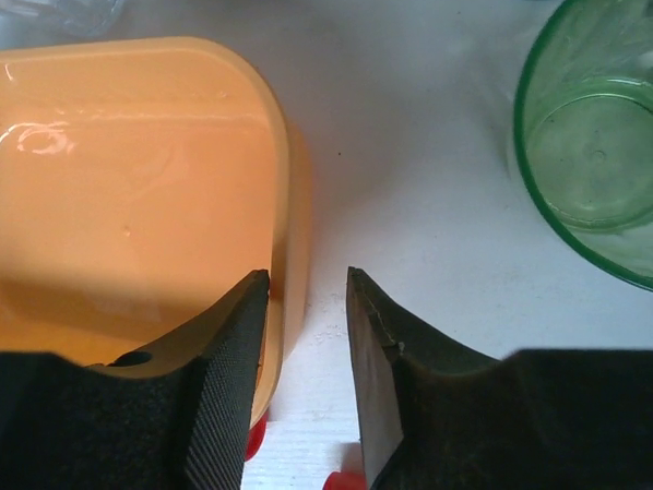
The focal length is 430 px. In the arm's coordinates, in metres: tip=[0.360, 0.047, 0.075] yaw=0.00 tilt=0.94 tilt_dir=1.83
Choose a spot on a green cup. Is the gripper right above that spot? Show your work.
Green cup: at (583, 107)
Going straight down, the gripper lands at: (290, 282)
Error right in the image ≈ 0.105 m
Error up in the image ≈ 0.068 m
Image right, in the arm's axes = (cos(yaw), sin(yaw)) = (cos(0.00), sin(0.00)) = (1.000, 0.000)
Image up, in the arm's axes = (-sin(yaw), cos(yaw)) = (0.000, 1.000)
Move = error right × image right + error up × image up = 0.105 × (1.000, 0.000) + 0.068 × (0.000, 1.000) = (0.105, 0.068) m
Goal = tip + move = (0.360, 0.047) + (0.105, 0.068) = (0.465, 0.115) m
Distance to move = √(0.105² + 0.068²) = 0.125 m
Lined up (within 0.02 m)? 0.125 ≥ 0.02, so no
